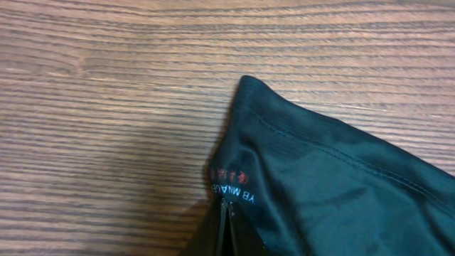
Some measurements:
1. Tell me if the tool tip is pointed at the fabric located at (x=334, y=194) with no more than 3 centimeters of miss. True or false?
false
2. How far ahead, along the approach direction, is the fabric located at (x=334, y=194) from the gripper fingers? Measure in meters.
0.019 meters.
